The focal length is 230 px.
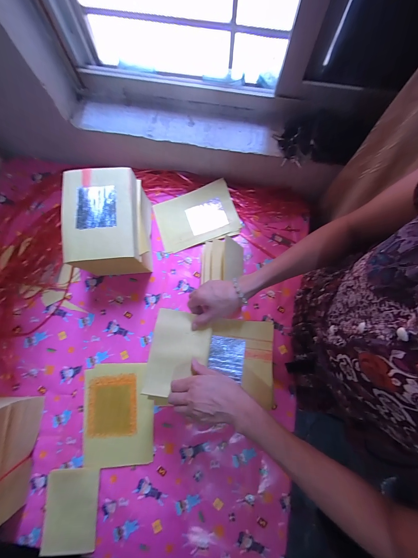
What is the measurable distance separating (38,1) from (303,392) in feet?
3.33

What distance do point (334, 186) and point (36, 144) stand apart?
87.7cm

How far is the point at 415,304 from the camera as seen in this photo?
0.696 feet

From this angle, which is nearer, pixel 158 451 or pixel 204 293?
pixel 204 293

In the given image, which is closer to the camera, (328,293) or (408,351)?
(408,351)

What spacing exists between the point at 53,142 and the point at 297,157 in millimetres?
703

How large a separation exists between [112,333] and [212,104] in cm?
66.5

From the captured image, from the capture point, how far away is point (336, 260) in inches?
15.48

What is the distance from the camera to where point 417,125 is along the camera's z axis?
380 millimetres

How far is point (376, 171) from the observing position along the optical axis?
471mm

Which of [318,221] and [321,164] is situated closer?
[321,164]

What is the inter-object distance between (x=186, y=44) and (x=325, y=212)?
2.018ft

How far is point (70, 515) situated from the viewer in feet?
1.63

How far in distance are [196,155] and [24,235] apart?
0.56 m

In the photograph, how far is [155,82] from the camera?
58.7 centimetres

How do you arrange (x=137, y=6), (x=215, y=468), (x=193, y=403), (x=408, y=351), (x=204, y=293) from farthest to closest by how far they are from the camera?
(x=137, y=6) > (x=215, y=468) > (x=204, y=293) > (x=193, y=403) > (x=408, y=351)

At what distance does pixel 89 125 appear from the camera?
0.64 meters

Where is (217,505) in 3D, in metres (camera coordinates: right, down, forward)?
(0.019, 0.527, 0.511)

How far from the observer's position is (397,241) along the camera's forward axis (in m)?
0.24

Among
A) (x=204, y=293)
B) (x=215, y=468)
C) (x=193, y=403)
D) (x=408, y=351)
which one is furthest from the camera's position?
(x=215, y=468)

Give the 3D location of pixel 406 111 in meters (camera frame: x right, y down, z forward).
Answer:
(0.338, -0.285, 0.391)

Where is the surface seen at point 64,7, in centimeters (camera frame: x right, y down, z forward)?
(-34.0, -63.6, 54.9)

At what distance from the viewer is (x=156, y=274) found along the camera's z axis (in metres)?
0.66
